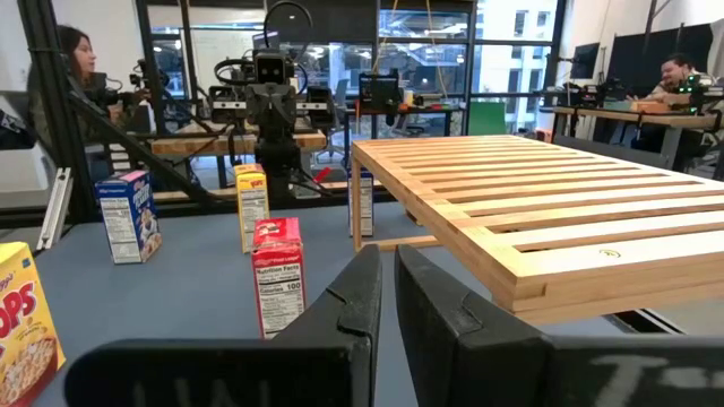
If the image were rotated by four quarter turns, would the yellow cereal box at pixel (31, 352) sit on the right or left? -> left
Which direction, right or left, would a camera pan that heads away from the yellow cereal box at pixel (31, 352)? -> right
